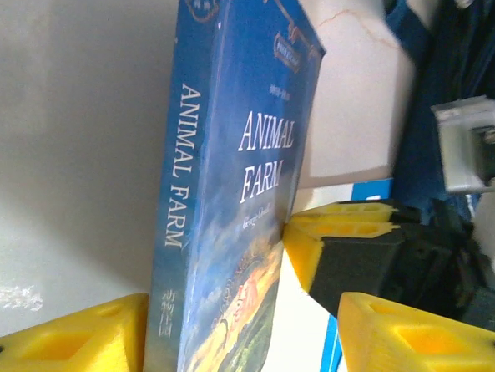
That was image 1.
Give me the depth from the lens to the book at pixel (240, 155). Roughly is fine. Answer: 87 millimeters
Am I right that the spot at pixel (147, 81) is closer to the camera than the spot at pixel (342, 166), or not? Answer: yes
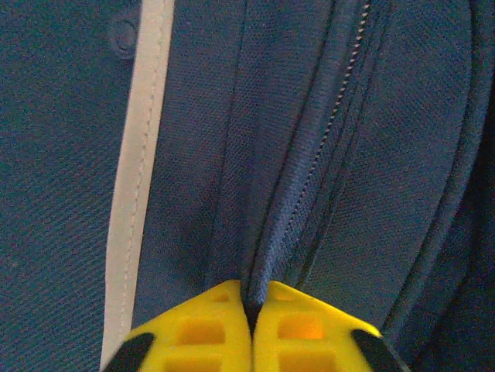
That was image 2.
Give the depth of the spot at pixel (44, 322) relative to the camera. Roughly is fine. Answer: 106 millimeters
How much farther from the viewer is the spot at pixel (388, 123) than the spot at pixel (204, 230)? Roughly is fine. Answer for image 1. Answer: 195 millimeters
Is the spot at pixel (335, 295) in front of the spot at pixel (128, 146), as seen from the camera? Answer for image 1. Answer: no
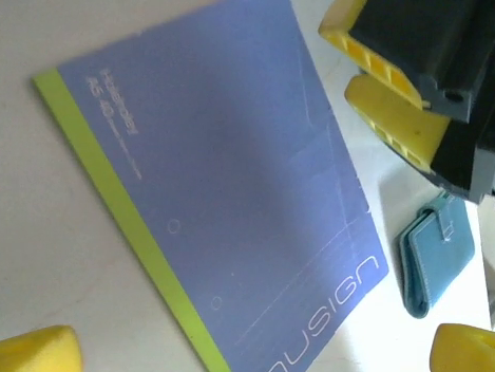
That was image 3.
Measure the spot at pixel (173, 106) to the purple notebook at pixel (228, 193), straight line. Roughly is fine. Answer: 53 millimeters
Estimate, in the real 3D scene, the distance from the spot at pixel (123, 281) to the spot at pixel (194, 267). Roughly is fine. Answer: 37 millimeters
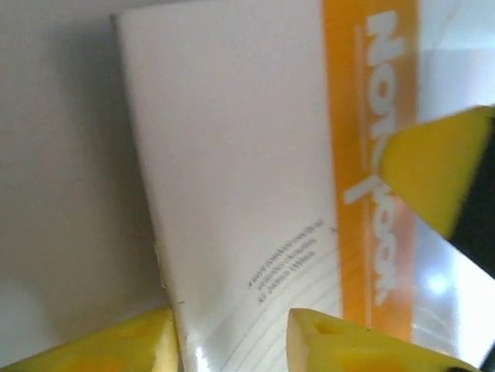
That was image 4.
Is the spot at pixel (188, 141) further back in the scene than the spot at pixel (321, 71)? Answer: no
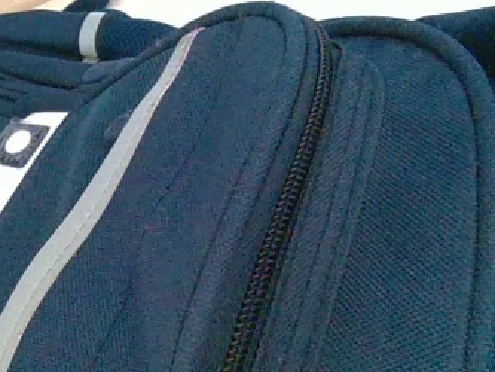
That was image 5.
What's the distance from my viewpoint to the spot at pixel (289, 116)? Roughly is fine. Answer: 133 millimeters
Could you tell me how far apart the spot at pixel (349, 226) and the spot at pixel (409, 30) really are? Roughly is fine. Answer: 67 millimeters
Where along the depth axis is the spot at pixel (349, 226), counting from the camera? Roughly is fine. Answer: 128 millimeters
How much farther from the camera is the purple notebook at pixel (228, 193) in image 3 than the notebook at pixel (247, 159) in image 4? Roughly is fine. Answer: 107 millimeters
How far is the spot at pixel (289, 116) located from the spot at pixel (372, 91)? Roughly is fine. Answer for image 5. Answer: 25 millimeters
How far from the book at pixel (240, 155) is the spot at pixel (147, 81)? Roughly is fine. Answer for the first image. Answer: 76 millimeters
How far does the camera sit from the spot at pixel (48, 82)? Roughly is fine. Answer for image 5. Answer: 326 millimeters
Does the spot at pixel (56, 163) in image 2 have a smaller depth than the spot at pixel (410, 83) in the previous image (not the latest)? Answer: yes
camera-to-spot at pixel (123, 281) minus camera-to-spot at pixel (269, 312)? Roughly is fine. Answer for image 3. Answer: -58 millimeters
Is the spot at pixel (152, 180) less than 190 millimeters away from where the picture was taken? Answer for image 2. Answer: yes
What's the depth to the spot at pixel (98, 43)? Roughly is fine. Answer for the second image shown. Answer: 105 millimeters
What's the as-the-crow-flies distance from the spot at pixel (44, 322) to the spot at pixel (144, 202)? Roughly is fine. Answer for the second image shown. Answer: 55 millimeters
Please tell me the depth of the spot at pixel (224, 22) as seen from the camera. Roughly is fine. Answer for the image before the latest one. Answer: 97 millimeters
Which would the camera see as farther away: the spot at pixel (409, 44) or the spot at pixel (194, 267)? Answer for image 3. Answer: the spot at pixel (194, 267)
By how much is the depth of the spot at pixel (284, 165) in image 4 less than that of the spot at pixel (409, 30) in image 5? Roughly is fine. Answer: 47 millimeters
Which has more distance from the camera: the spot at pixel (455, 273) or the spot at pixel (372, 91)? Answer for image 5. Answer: the spot at pixel (372, 91)
